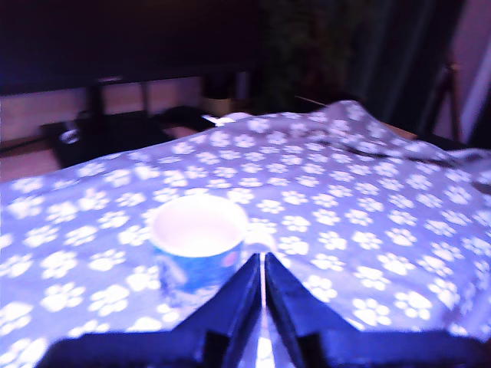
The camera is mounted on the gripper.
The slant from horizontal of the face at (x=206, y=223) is 82 degrees.
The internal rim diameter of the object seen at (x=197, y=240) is 0.078 m.
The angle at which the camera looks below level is 32 degrees.
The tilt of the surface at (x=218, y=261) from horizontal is 88 degrees.
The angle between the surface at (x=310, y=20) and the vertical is 3 degrees.
